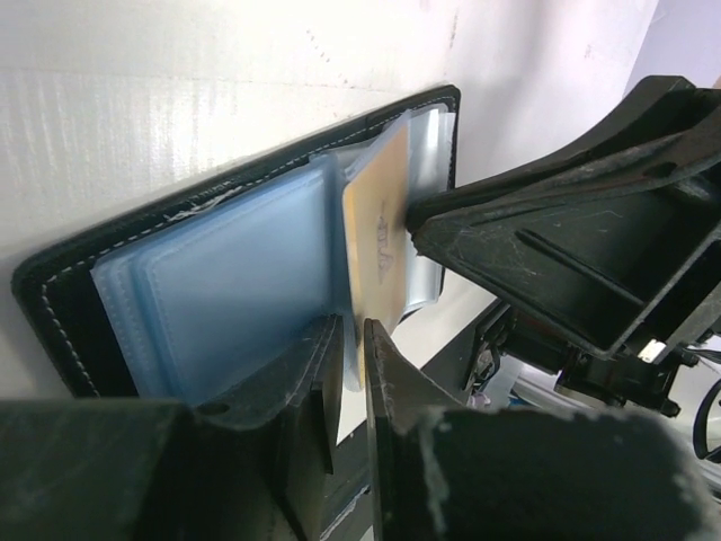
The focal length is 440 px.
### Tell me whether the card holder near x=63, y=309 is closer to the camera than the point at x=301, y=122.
yes

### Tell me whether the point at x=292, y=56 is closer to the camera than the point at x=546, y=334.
yes

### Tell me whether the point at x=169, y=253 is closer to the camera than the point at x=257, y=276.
yes

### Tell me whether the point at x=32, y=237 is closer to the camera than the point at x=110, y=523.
no

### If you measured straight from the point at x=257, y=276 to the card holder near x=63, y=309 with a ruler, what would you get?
44 mm

